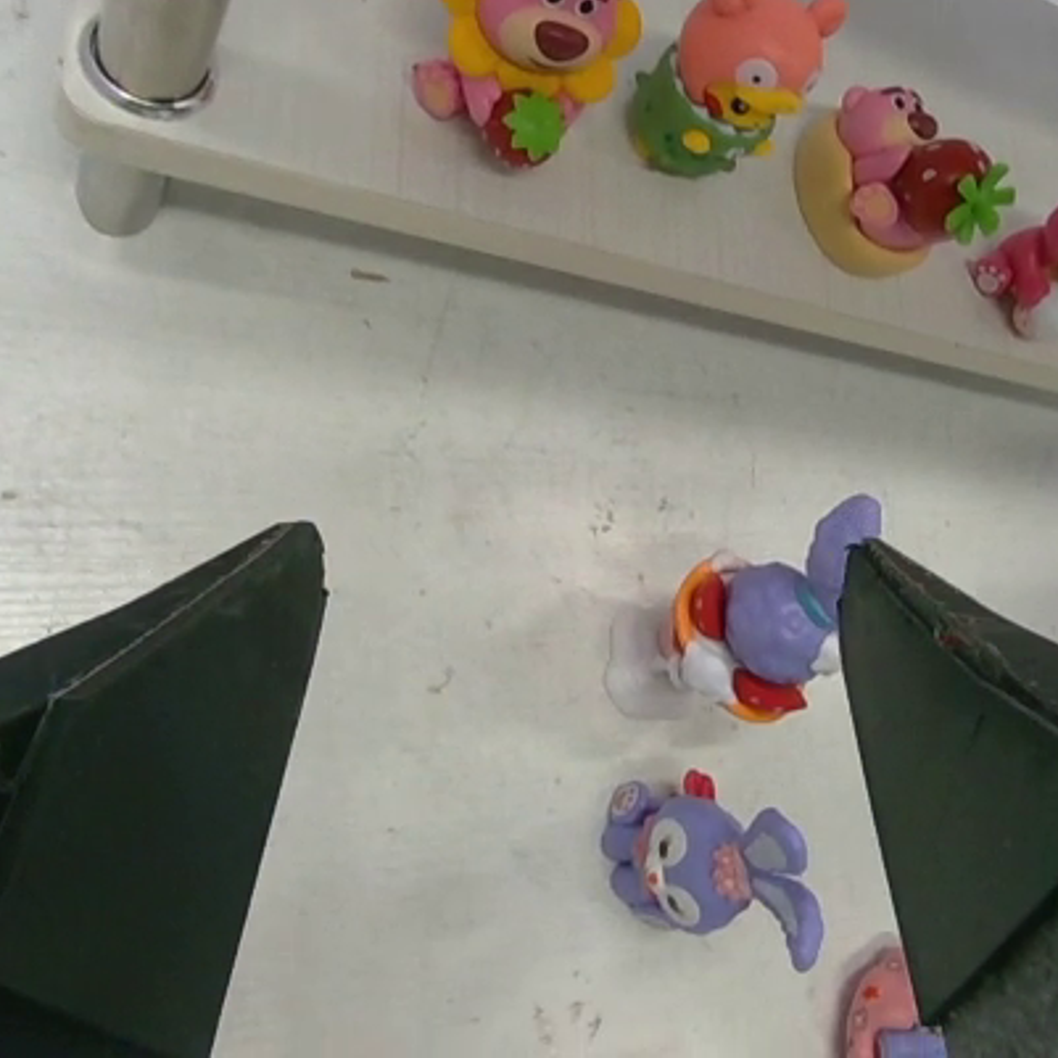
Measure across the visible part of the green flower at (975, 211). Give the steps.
Actual size ≈ 2.5 cm
Edge pixels: (959, 241), (1001, 165)
Size in the image = √((1001 − 959)² + (241 − 165)²) = 87 px
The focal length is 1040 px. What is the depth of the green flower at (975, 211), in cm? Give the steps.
Depth = focal length × actual size ÷ size in the image = 1040 × 2.5 ÷ 87 = 29.9 cm
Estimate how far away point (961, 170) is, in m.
0.32
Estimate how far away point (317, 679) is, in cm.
28.8
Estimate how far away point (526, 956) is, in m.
0.29
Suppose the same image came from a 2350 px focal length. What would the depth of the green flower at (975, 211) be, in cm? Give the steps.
Depth = focal length × actual size ÷ size in the image = 2350 × 2.5 ÷ 87 = 67.5 cm
